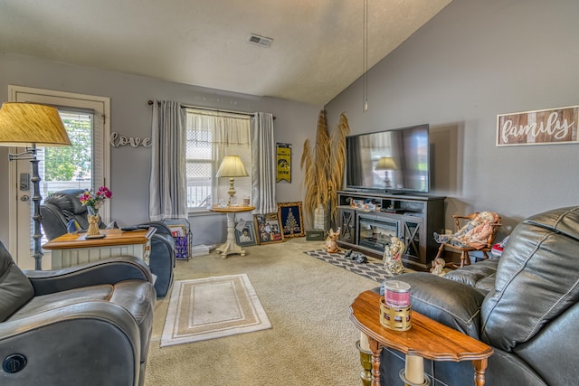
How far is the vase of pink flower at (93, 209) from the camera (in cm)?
209.8
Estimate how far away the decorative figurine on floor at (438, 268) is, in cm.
309.0
